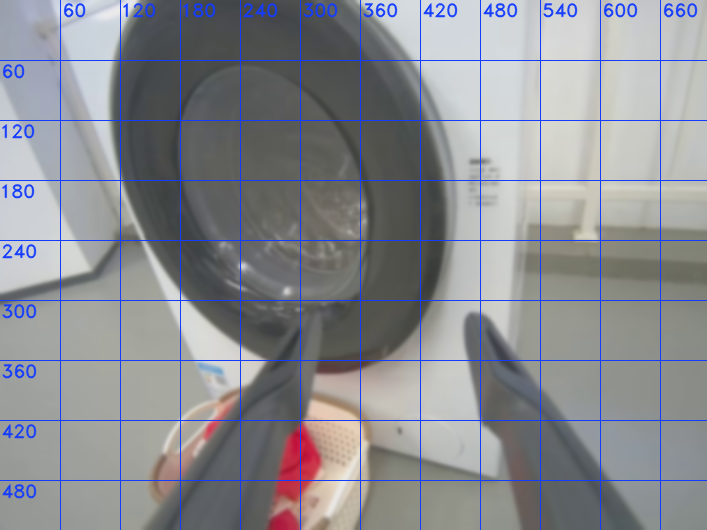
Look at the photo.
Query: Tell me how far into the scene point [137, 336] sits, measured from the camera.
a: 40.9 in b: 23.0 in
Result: a
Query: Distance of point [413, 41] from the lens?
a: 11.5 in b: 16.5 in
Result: a
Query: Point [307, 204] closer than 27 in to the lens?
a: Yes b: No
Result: a
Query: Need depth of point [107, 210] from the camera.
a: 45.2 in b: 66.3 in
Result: b
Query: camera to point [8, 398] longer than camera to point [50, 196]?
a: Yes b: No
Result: b
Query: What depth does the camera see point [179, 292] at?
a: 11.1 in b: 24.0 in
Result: b
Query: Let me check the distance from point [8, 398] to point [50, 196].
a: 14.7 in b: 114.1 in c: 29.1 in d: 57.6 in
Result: c
